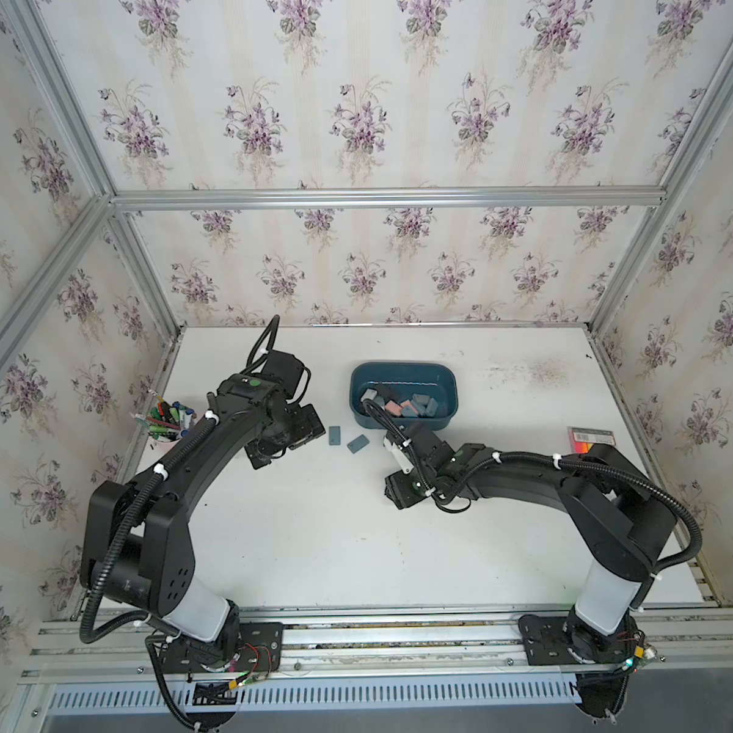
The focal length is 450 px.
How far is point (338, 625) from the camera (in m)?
0.769
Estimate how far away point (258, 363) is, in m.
0.698
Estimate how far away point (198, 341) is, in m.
1.197
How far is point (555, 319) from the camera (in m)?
1.262
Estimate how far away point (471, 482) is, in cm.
64.2
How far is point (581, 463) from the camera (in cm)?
52.1
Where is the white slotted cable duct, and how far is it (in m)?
(73, 700), 0.694 m
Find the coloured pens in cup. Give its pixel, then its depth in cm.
(162, 418), 89.8 cm
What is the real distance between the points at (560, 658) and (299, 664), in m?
0.425
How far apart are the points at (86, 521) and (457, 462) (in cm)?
48.1
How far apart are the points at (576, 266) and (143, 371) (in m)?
1.119
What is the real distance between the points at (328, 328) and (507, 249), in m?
0.514
